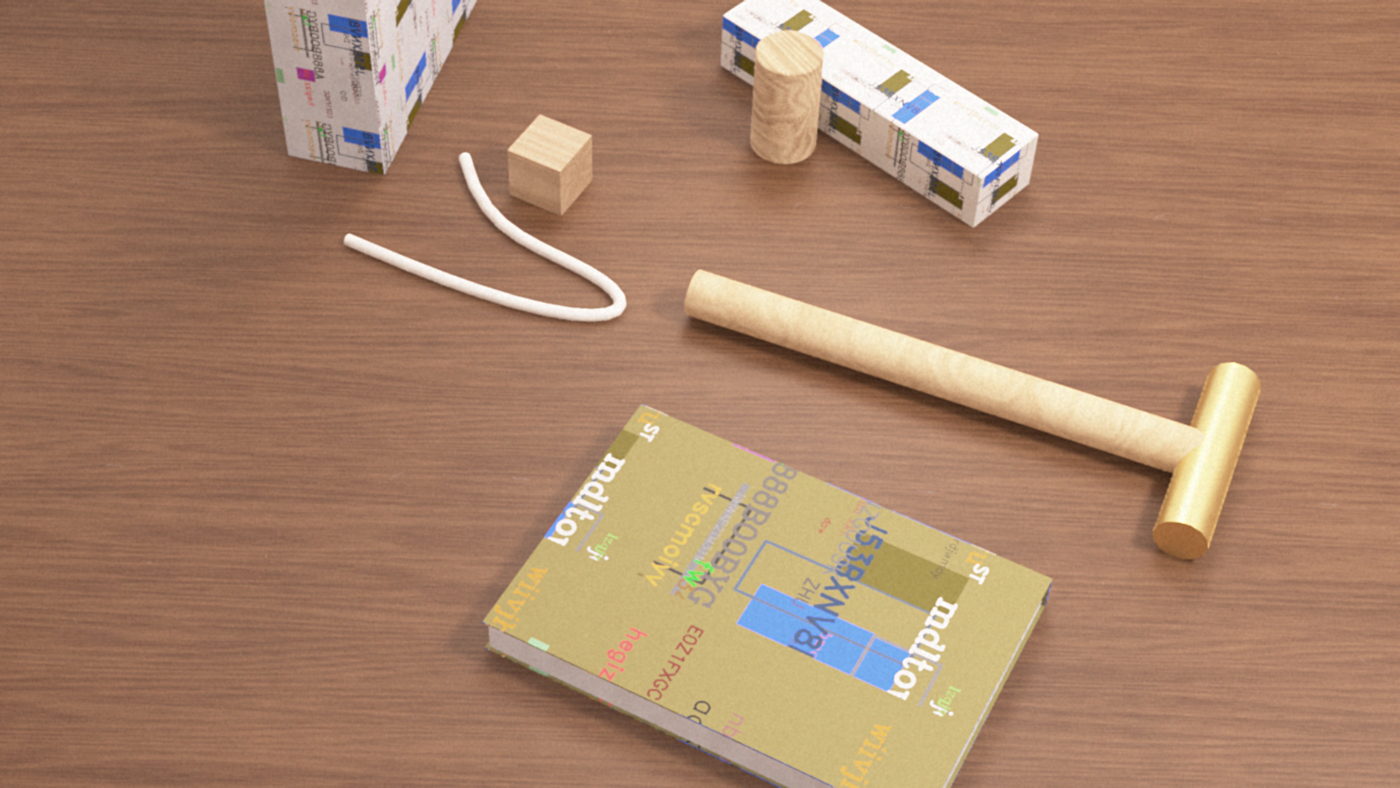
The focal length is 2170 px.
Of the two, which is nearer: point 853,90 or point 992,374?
point 992,374

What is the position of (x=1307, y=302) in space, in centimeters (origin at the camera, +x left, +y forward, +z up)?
(-32.5, 116.2, 4.9)

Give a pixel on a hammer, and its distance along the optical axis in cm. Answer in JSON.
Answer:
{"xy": [1019, 398], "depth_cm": 108.2}

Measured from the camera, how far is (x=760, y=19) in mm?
1243

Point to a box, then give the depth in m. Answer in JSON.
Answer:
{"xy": [895, 109], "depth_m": 1.196}

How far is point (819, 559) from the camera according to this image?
3.328 feet

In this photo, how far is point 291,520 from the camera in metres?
1.048

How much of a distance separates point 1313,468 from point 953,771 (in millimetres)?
264

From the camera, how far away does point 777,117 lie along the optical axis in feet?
3.919

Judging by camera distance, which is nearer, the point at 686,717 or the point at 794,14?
the point at 686,717

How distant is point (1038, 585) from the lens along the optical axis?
3.307ft

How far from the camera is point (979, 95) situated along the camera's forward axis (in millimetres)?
1263

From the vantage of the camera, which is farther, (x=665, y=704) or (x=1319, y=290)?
(x=1319, y=290)

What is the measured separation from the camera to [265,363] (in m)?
1.113

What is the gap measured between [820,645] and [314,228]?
1.267 feet

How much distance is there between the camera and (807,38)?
1190 mm

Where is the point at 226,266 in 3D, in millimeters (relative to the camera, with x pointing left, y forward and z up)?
(253, 1157, 68)

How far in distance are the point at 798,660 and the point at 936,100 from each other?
37.1 centimetres

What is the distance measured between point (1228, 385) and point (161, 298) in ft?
1.813
